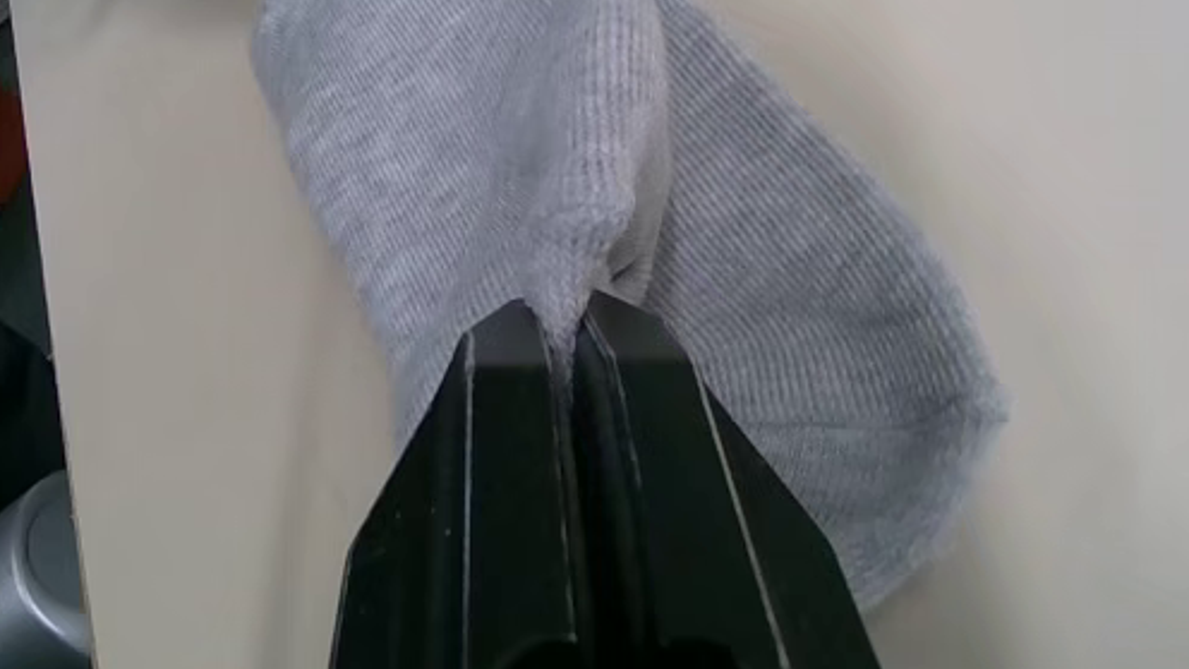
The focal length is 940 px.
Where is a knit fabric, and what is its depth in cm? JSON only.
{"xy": [509, 99], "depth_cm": 14.5}
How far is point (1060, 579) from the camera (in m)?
0.107
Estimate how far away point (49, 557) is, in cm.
31.9
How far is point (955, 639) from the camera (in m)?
0.108
